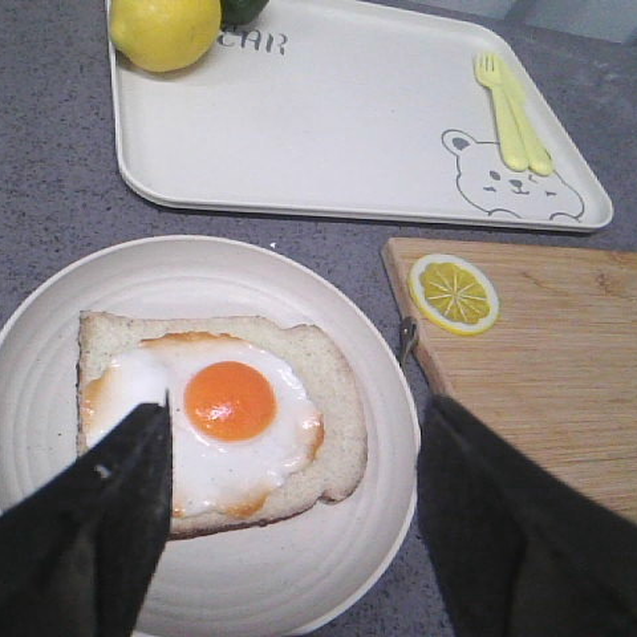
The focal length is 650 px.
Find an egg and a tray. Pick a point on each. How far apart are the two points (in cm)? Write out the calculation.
Egg: at (246, 421), depth ≈ 29.1 cm
Tray: at (335, 106), depth ≈ 49.6 cm
Offset in the image plane ≈ 20.5 cm
Depth offset = 49.6 − 29.1 = 20.5 cm
Straight-line distance = √(offset in the image plane² + depth offset²) = √(20.5² + 20.5²) = 29.0 cm
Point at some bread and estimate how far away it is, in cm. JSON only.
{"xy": [332, 477], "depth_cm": 29.9}
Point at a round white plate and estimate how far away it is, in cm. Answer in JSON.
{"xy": [282, 577], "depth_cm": 27.8}
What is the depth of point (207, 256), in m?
0.350
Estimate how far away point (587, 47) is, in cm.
70.6
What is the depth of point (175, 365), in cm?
29.8
